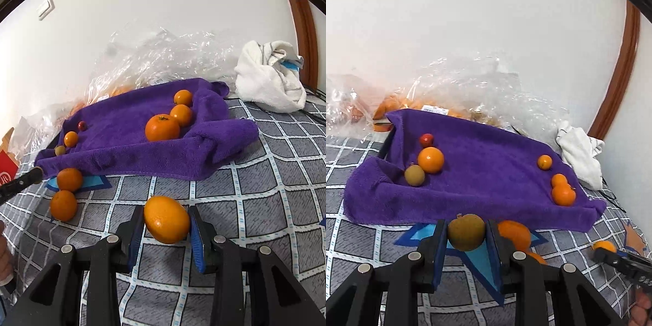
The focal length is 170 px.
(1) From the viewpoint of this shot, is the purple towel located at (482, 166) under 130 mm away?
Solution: No.
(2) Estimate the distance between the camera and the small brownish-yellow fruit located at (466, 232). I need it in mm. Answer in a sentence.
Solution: The camera is 101 mm from the small brownish-yellow fruit located at (466, 232).
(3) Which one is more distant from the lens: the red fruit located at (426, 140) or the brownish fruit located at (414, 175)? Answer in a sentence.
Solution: The red fruit is further away.
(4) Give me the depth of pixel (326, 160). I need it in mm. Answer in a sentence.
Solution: The depth is 147 mm.
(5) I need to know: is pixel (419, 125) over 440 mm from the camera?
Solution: No.
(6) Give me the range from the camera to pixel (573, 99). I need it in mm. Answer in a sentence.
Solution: That's 541 mm.
